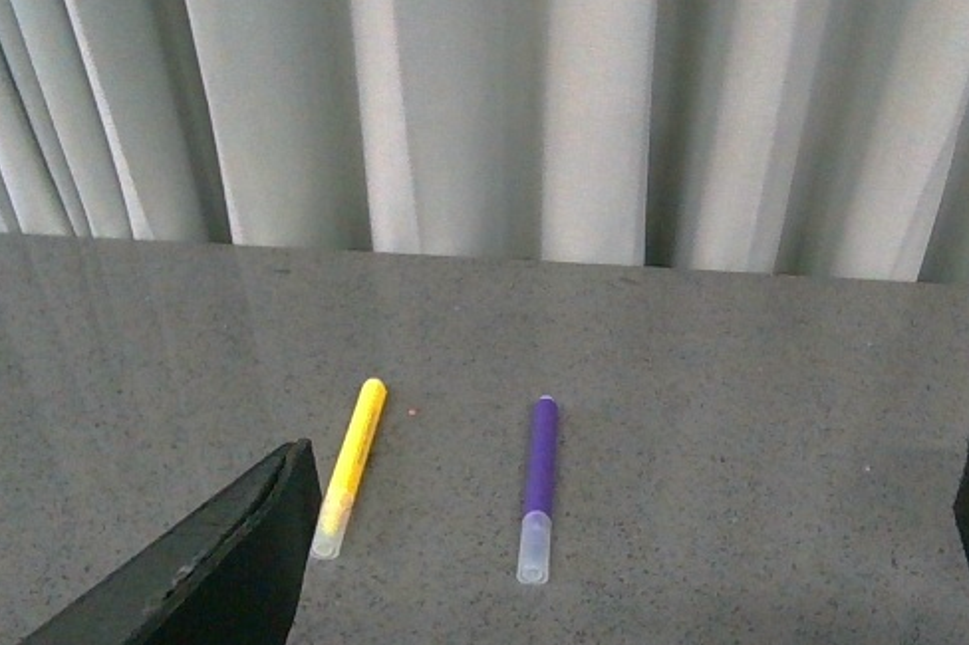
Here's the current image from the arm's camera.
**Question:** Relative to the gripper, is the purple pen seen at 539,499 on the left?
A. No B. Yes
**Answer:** B

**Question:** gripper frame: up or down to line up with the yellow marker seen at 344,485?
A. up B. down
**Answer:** B

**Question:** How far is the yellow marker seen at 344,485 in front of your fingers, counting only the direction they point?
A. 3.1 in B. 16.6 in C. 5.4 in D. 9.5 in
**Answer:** D

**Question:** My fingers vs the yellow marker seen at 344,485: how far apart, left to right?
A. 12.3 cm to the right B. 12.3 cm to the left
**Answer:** B

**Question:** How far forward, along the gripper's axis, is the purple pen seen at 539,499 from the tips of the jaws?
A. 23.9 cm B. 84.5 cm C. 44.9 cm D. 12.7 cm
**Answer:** A

